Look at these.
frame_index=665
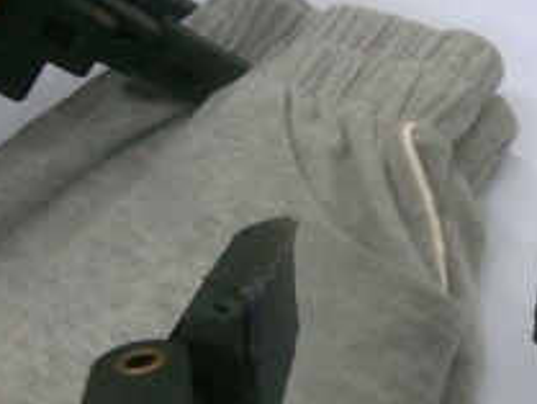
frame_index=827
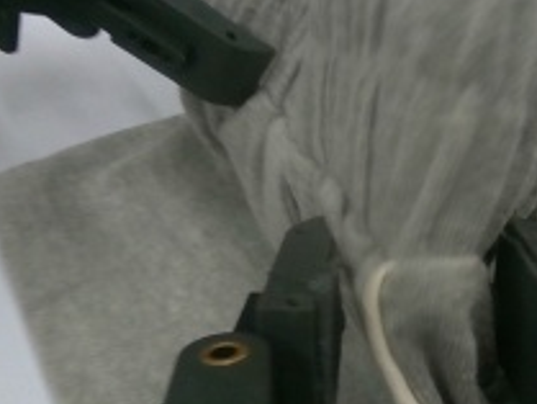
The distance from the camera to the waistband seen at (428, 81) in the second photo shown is 8.9 cm.
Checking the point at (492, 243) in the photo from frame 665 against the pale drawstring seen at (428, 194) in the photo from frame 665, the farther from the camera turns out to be the point at (492, 243) in the photo from frame 665.
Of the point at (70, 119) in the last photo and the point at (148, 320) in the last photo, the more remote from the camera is the point at (70, 119) in the last photo.
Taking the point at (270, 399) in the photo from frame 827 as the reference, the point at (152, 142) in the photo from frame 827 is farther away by 18.5 cm.
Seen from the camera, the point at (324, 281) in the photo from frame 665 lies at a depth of 15.2 cm.
